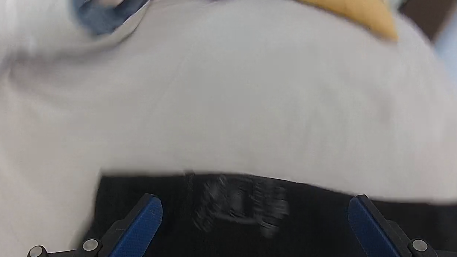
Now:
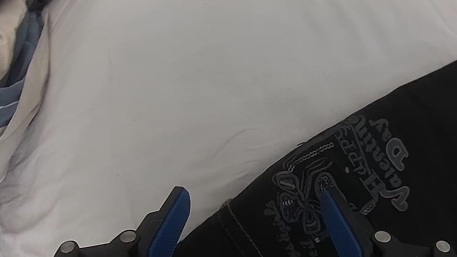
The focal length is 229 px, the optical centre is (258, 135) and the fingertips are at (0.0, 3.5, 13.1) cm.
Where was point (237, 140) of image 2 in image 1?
[212, 155]
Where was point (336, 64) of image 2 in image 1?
[283, 155]
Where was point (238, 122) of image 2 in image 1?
[219, 148]
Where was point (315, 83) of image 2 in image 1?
[266, 156]
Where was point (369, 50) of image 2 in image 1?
[306, 160]
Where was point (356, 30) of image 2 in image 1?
[308, 147]
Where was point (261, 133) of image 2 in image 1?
[225, 159]
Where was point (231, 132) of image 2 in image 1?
[212, 150]
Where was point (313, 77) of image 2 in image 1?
[267, 153]
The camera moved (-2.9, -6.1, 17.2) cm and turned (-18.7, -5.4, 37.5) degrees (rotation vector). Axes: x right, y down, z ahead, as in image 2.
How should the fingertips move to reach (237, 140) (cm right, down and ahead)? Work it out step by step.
In image 1: (212, 155)
Lens distortion: small
Corrected for the turn = (212, 155) rotated by (18.7, 5.4, -37.5) degrees = (230, 102)
Shift in y = 102 − 140 = -38 px
Pixels from centre = 102 − 135 = -33 px
Depth = (focal length × move down − pixels from centre × move ahead) / shift = (229 × (-6.1) − (-33) × 17.2) / (-38) = (-1396.9 − (-567.6)) / (-38) = -829.3 / (-38) = 21.8 cm
Right of the camera = (x − centre x) × depth / focal length = (237 − 258) × 21.8 / 229 = -2.0 cm
Down from the camera = (y − centre y) × depth / focal length = (140 − 135) × 21.8 / 229 = 0.5 cm
Offset = (right, down, depth) − fingertips = (-2.0, 0.5, 21.8) − (0.0, 3.5, 13.1) = (-2.0, -3.0, 8.7) cm
Between the fingers? no
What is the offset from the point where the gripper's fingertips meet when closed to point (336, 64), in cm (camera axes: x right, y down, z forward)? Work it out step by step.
In image 1: (283, 155)
Lens distortion: too large to triangulate
Depth ≈ 22.2 cm
Right of the camera ≈ 8.2 cm
Down from the camera ≈ -7.4 cm
Offset = (right, down, depth) − fingertips = (8.2, -7.4, 22.2) − (0.0, 3.5, 13.1) = (8.2, -10.9, 9.1) cm
Between the fingers? no
